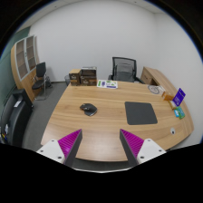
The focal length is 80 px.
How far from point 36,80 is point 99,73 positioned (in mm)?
1794

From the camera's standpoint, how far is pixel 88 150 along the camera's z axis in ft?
1.156

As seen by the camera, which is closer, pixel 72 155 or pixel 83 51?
pixel 72 155

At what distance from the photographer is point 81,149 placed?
0.352 meters

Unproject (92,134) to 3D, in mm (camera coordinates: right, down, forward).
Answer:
(-49, 189, 420)

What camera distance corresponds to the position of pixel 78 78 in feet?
2.237

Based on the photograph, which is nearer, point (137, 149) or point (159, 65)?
point (137, 149)

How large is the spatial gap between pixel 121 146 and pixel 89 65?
72.68 inches

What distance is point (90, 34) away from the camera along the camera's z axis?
47.96 inches

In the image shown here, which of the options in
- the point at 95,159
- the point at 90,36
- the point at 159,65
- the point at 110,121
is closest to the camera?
the point at 95,159

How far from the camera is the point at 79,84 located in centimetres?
73.3

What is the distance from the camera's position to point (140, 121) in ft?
1.589

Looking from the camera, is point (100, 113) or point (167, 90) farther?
point (167, 90)

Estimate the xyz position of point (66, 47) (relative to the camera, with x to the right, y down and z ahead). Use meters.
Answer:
(-0.838, -1.283, 1.427)

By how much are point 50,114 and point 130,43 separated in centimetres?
227.4

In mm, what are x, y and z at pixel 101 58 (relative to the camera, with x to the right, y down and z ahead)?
(7, -988, 1648)

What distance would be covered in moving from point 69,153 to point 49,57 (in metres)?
2.385

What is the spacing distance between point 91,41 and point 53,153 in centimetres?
189.0

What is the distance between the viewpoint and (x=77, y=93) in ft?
2.189

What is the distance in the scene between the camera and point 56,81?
209.0cm

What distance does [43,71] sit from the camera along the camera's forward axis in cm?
148.7

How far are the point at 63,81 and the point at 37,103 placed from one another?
3.298ft

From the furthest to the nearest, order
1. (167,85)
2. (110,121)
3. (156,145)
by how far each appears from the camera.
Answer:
1. (167,85)
2. (110,121)
3. (156,145)
